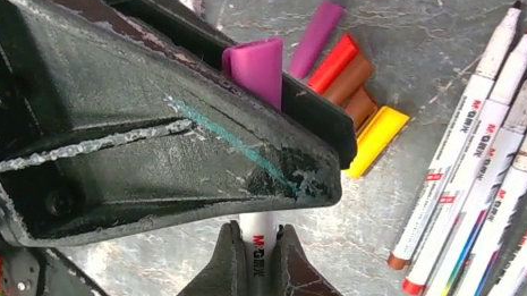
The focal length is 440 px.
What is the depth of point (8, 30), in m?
0.10
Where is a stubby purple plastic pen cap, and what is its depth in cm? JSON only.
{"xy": [252, 62], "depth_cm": 9.3}
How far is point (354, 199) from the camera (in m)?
0.24
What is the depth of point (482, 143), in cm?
19.2
